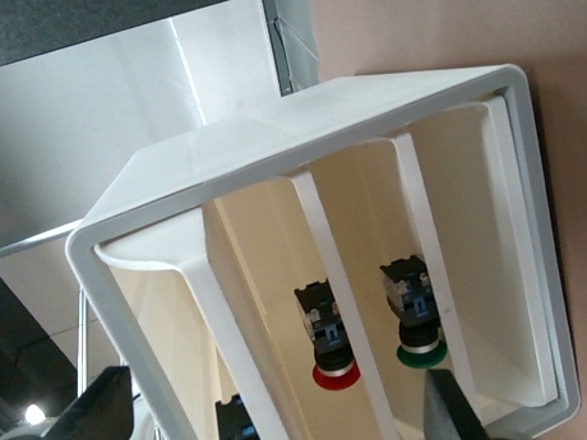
### I'm trying to tell which is farther from the camera, the point at <118, 228> or the point at <360, 10>.
Farther: the point at <360, 10>

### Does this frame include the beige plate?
no

### Locate a red-capped and estimate the distance from the camera (metres). Don't guess: give absent if it isn't shown.
<329, 371>, 0.368 m

